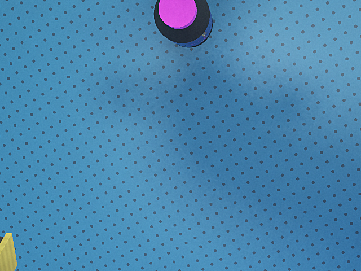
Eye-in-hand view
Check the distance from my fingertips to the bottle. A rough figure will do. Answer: The fingertips are 0.29 metres from the bottle.
